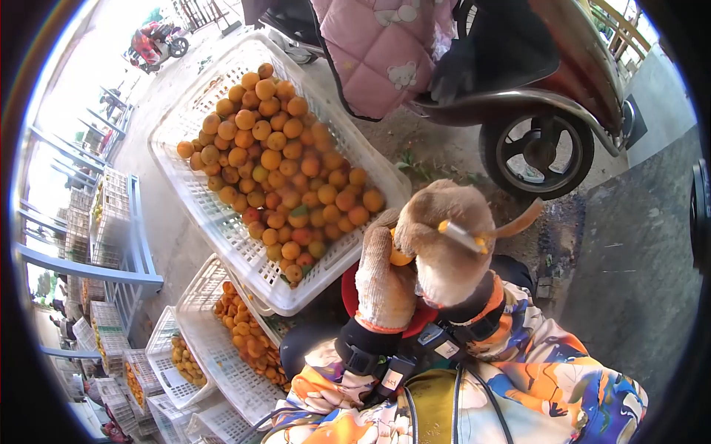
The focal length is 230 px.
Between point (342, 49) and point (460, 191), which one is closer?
point (460, 191)

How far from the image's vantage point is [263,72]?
1.388 ft

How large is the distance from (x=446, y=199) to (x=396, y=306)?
0.486 feet

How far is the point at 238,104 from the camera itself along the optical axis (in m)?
0.471

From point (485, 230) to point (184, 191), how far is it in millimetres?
533

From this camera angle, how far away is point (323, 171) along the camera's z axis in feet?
1.866

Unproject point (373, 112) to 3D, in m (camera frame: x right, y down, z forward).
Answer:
(0.025, -0.266, 0.526)

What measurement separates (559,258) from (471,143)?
640 mm

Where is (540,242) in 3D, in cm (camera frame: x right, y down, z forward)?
(72.0, 9.9, 71.4)

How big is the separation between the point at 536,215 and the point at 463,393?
0.831m

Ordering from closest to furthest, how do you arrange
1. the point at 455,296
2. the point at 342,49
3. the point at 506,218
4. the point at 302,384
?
the point at 455,296
the point at 302,384
the point at 342,49
the point at 506,218

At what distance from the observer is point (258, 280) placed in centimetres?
42.9

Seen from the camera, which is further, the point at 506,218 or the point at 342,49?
the point at 506,218

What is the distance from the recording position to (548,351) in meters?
0.166

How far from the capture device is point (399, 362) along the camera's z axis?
227mm

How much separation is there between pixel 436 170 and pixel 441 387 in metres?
0.754

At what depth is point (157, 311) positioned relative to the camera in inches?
38.24

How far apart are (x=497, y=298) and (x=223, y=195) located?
0.612 m

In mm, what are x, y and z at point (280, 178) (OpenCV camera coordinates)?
(-211, -101, 546)

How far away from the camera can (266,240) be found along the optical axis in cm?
53.6

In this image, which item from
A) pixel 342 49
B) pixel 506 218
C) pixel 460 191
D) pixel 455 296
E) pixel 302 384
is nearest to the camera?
pixel 460 191

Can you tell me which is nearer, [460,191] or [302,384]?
[460,191]

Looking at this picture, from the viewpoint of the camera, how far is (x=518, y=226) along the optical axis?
71.7 centimetres
